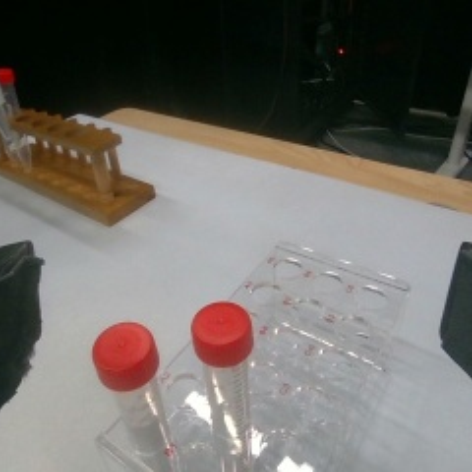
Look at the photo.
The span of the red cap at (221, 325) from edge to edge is 0.8 in.
